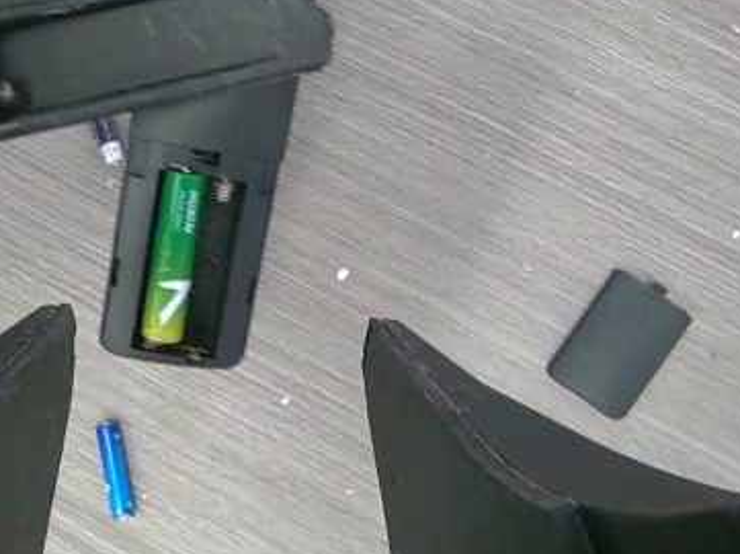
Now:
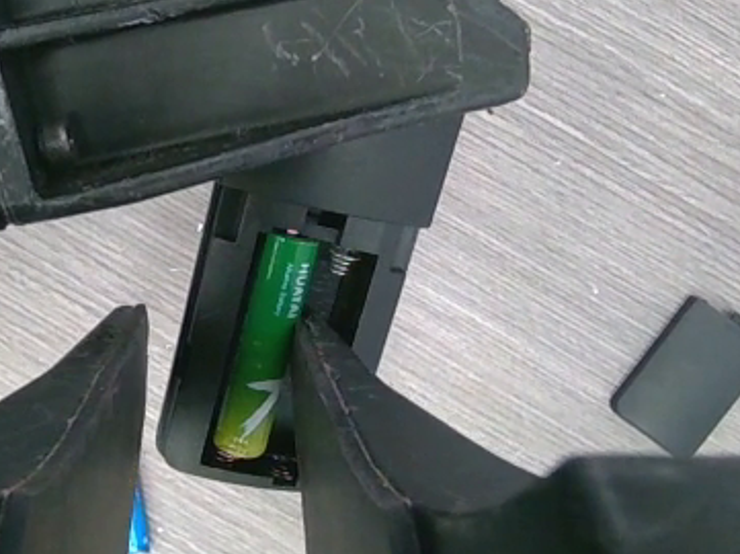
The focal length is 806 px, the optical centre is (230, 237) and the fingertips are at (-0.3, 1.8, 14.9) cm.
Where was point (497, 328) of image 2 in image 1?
[440, 305]
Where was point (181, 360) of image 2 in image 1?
[114, 271]
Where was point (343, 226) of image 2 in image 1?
[219, 162]
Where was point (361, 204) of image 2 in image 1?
[230, 144]
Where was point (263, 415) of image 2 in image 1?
[175, 308]
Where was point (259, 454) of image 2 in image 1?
[176, 341]
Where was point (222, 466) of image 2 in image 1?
[147, 349]
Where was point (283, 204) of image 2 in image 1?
[175, 147]
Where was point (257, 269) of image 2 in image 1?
[161, 198]
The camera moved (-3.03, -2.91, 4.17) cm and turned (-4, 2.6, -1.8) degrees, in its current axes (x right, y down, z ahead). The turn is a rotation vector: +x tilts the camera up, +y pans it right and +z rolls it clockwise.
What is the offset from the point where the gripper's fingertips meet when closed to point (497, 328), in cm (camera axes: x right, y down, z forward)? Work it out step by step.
In image 1: (440, 305)
Lens distortion: small
Corrected for the turn = (440, 305) rotated by (4, -2.6, 1.8) degrees = (399, 254)
Disparity in x = 399 − 497 = -98 px
Pixels from centre = 399 − 230 = 169 px
Depth = (focal length × move right − pixels from centre × move ahead) ÷ disparity = (806 × (-3.03) − 169 × 4.17) ÷ (-98) = (-2442.18 − 704.73) ÷ (-98) = -3146.91 ÷ (-98) = 32.1 cm
Right of the camera = (x − centre x) × depth ÷ focal length = (497 − 230) × 32.1 ÷ 806 = 10.6 cm
Down from the camera = (y − centre y) × depth ÷ focal length = (328 − 237) × 32.1 ÷ 806 = 3.6 cm
From the fingertips = (right, down, depth) − fingertips = (10.6, 3.6, 32.1) − (-0.3, 1.8, 14.9) = (10.9, 1.8, 17.2) cm
Between the fingers? no
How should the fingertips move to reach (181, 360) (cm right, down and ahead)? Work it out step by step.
In image 1: (114, 271)
Lens distortion: small
Corrected for the turn = (114, 271) rotated by (4, -2.6, 1.8) degrees = (76, 210)
Disparity in y = 210 − 360 = -150 px
Pixels from centre = 210 − 237 = -27 px
Depth = (focal length × move down − pixels from centre × move ahead) ÷ disparity = (806 × (-2.91) − (-27) × 4.17) ÷ (-150) = (-2345.46 − (-112.59)) ÷ (-150) = -2232.87 ÷ (-150) = 14.9 cm
Right of the camera = (x − centre x) × depth ÷ focal length = (181 − 230) × 14.9 ÷ 806 = -0.9 cm
Down from the camera = (y − centre y) × depth ÷ focal length = (360 − 237) × 14.9 ÷ 806 = 2.3 cm
From the fingertips = (right, down, depth) − fingertips = (-0.9, 2.3, 14.9) − (-0.3, 1.8, 14.9) = (-0.6, 0.5, 0.0) cm
Between the fingers? yes
